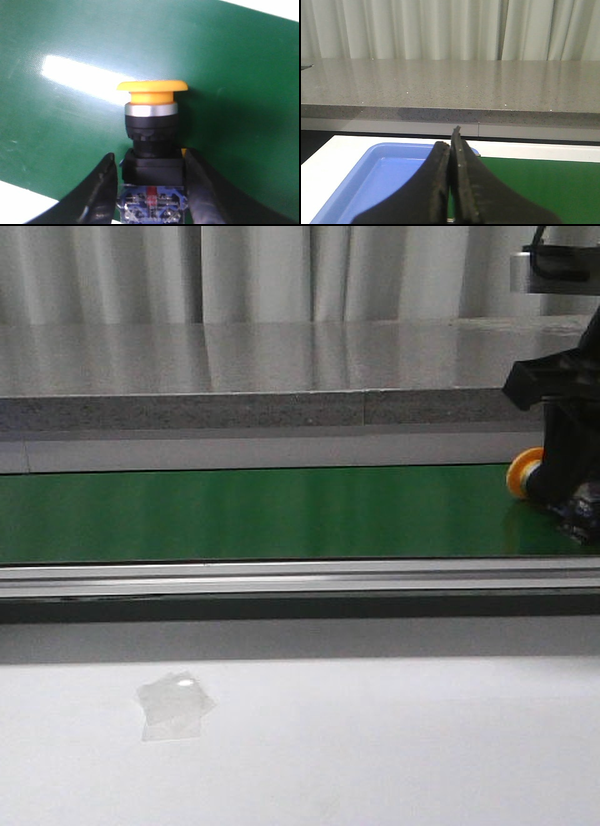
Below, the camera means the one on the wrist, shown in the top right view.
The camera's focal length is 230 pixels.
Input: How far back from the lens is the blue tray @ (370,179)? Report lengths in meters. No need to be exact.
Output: 0.50 m
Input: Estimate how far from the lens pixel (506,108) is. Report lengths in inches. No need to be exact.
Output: 24 in
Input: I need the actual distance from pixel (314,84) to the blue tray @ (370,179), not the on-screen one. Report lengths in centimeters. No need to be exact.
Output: 49 cm
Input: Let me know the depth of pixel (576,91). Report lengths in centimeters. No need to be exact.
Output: 69 cm
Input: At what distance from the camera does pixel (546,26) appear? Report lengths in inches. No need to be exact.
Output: 41 in
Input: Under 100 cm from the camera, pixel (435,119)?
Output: yes
